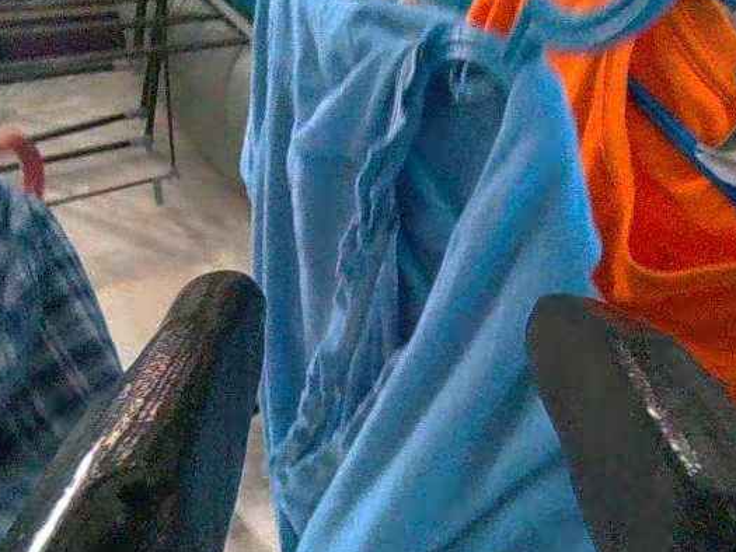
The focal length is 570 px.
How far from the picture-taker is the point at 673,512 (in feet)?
0.203

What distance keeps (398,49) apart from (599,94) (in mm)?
136

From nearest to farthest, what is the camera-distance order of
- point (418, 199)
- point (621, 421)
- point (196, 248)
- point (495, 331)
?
point (621, 421), point (495, 331), point (418, 199), point (196, 248)

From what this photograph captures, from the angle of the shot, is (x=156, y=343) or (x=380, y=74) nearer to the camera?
(x=156, y=343)

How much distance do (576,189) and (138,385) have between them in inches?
4.37

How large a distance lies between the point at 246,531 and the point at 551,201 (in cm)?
81.5

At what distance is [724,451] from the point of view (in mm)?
61

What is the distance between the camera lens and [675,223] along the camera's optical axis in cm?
27.9

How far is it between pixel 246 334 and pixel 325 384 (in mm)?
192

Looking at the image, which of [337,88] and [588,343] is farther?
[337,88]

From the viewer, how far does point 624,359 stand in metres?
0.075

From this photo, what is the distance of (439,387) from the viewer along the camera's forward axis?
0.594ft

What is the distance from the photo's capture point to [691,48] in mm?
271

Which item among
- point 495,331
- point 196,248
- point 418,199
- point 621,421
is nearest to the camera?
point 621,421

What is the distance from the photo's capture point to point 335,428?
280 millimetres

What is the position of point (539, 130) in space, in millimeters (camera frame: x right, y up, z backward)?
(43, 36, -142)

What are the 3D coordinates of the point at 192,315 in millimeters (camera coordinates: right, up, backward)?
(-24, -6, -80)

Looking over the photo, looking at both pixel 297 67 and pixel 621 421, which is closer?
pixel 621 421

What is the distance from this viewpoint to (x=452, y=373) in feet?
0.576

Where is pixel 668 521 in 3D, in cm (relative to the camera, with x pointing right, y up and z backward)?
(3.3, -2.7, -6.3)

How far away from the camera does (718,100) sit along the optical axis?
0.873 ft

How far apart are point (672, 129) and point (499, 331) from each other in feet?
0.612

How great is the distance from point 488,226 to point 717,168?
0.174 metres
